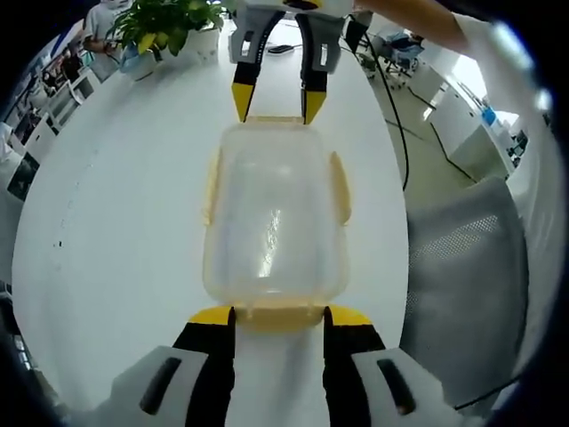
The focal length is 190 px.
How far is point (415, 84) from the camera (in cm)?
234.3
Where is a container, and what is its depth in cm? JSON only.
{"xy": [276, 249], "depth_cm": 20.0}
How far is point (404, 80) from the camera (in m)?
2.277
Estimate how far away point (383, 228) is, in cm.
22.9
